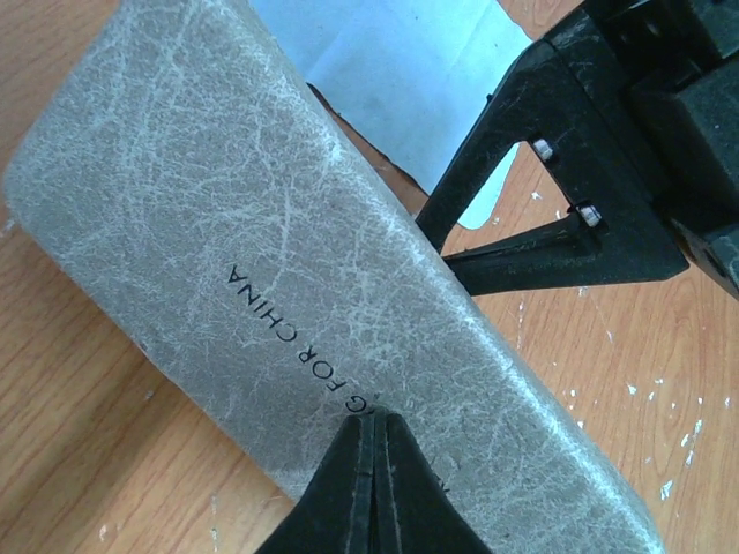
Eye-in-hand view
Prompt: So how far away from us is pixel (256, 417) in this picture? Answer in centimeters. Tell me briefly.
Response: The camera sees pixel (256, 417) at a depth of 10.0 cm.

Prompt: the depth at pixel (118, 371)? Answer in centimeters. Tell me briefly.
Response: The camera sees pixel (118, 371) at a depth of 12.1 cm.

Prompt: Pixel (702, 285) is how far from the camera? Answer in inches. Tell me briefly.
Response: The range from the camera to pixel (702, 285) is 11.7 in.

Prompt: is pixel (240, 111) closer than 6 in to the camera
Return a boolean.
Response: True

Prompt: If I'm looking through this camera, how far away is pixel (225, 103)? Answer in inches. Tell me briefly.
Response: From the lens, pixel (225, 103) is about 3.0 in away.

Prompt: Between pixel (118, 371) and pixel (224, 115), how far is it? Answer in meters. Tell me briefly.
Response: The estimated distance from pixel (118, 371) to pixel (224, 115) is 0.081 m.

